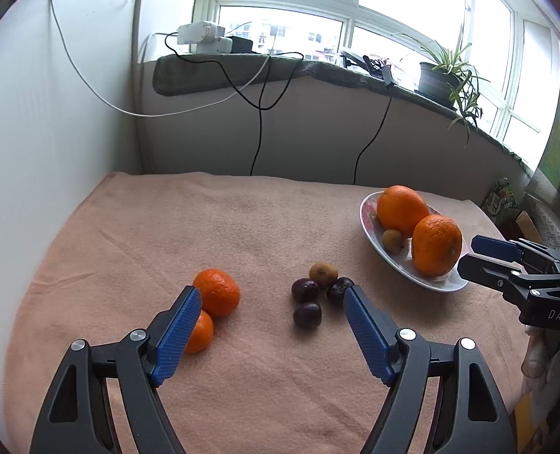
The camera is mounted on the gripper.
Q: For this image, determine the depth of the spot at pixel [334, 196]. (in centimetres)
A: 34.3 centimetres
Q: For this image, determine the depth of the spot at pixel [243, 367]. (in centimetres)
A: 14.6 centimetres
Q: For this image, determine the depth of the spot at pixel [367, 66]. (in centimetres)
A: 46.0 centimetres
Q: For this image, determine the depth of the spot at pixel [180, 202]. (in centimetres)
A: 28.2 centimetres
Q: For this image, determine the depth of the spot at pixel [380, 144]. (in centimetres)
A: 47.7 centimetres
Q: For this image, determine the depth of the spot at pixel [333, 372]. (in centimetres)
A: 15.1 centimetres
